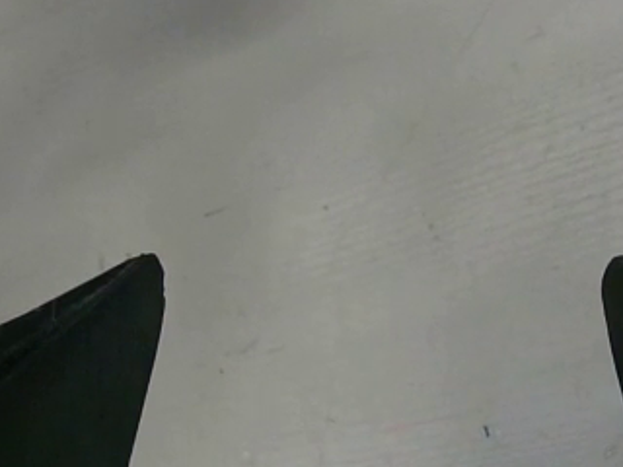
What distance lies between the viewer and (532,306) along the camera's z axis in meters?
0.271

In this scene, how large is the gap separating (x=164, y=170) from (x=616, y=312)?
0.788 feet

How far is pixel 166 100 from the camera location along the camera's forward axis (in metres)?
0.343

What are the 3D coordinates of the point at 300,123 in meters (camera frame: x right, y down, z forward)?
(-0.004, -0.045, 0.313)

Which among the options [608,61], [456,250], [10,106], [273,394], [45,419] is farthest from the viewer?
[10,106]

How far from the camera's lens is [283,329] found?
31.6 cm

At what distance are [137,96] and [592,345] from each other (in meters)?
0.221

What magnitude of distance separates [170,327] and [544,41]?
0.640ft

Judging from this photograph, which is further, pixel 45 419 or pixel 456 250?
pixel 456 250

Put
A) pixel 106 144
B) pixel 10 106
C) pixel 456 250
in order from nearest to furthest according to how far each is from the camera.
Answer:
pixel 456 250 < pixel 106 144 < pixel 10 106

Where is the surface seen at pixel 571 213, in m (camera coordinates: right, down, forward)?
(0.092, -0.007, 0.265)

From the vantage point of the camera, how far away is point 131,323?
137 mm

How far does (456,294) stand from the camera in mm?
284

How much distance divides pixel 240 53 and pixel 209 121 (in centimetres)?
3.2

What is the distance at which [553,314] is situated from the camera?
10.53 inches

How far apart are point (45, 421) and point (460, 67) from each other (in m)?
0.218

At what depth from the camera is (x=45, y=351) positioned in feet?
0.346

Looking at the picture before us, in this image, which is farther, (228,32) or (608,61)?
(228,32)

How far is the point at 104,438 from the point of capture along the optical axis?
0.413 feet

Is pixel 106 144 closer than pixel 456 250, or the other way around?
pixel 456 250

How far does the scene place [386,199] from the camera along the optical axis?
0.973 ft

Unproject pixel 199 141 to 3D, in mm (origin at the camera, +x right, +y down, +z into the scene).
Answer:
(-48, -40, 335)

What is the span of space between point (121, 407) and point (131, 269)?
0.077ft
